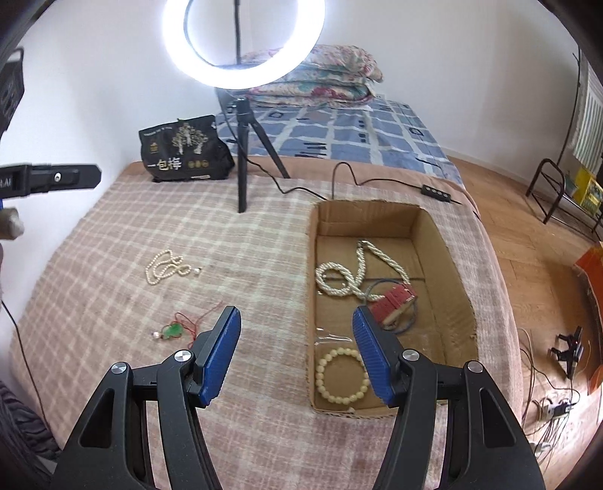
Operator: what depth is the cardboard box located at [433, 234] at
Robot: That's 0.272 meters.
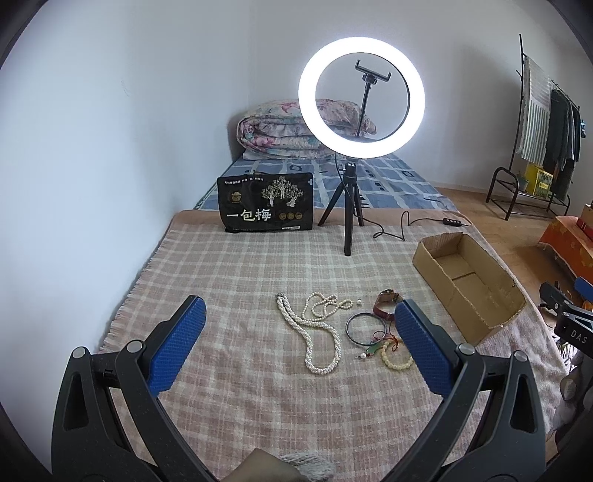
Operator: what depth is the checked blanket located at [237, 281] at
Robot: That's 0.432 meters.
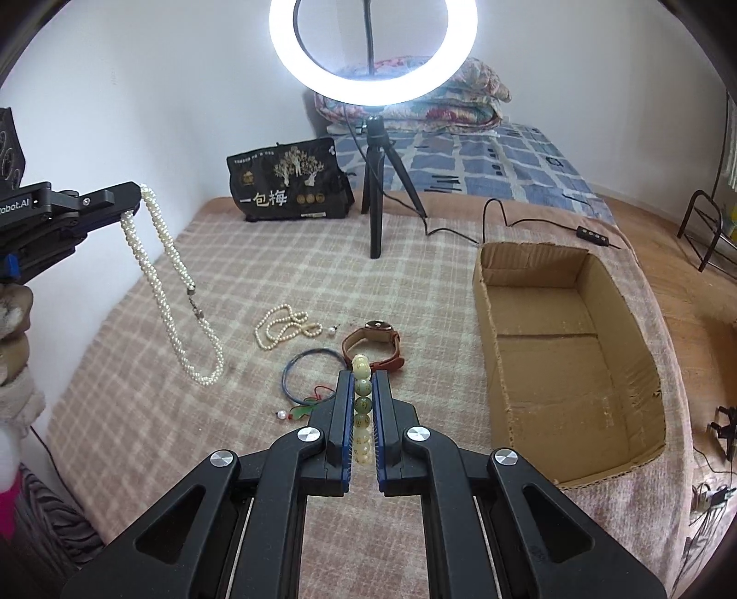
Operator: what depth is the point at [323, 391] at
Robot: That's 0.267 meters.
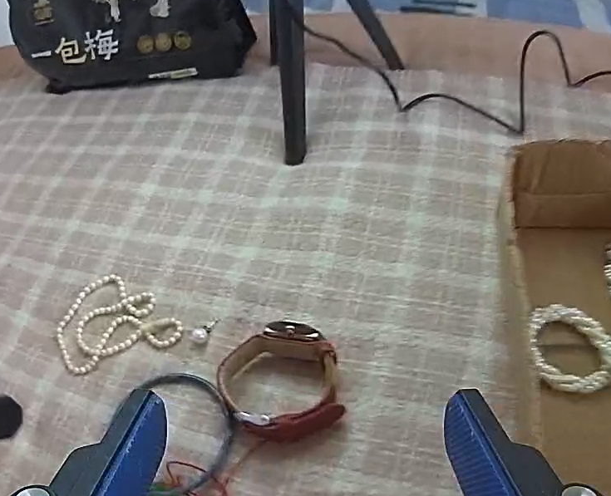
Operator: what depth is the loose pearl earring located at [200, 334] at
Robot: That's 0.271 meters.
